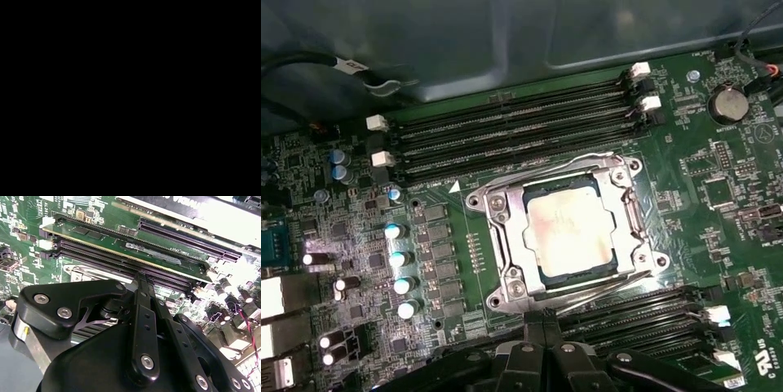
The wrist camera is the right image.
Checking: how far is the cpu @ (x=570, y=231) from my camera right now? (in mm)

172 mm

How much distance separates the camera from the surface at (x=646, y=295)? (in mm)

175 mm

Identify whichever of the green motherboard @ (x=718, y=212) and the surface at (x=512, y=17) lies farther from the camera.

The green motherboard @ (x=718, y=212)

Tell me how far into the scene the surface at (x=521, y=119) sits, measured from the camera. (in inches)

7.3 in

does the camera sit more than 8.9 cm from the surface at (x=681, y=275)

Yes

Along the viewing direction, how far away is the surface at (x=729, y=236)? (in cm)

18.3 cm

